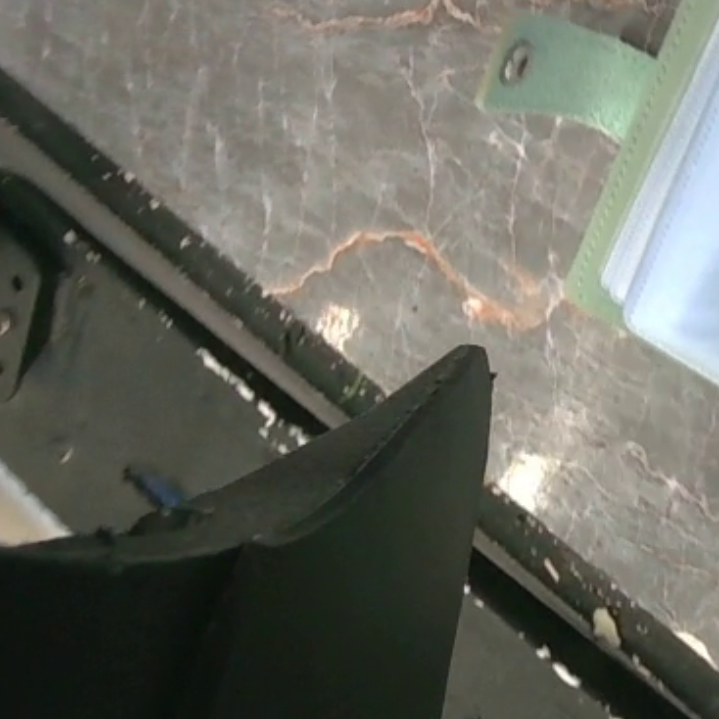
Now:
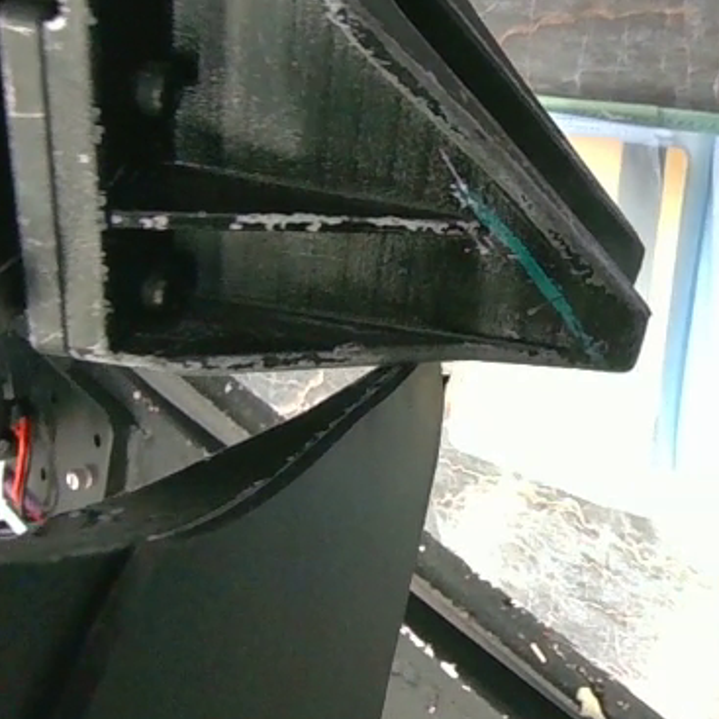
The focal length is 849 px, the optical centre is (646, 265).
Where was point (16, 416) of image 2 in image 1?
out of view
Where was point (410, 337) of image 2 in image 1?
moved
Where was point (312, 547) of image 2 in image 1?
on the gripper
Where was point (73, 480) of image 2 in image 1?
out of view
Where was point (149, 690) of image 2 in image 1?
on the gripper
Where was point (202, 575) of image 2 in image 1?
on the gripper
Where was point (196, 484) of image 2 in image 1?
on the gripper
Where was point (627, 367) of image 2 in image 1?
moved
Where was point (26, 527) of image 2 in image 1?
out of view
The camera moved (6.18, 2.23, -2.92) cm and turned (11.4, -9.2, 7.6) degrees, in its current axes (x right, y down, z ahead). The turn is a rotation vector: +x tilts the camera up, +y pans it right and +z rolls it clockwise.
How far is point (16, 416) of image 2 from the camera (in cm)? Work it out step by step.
Same point in image 1: out of view, so can't triangulate
Depth by eye: about 38.2 cm
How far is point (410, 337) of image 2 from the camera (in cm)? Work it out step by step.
Same point in image 1: it moved, so can't triangulate
Depth by eye: about 13.6 cm
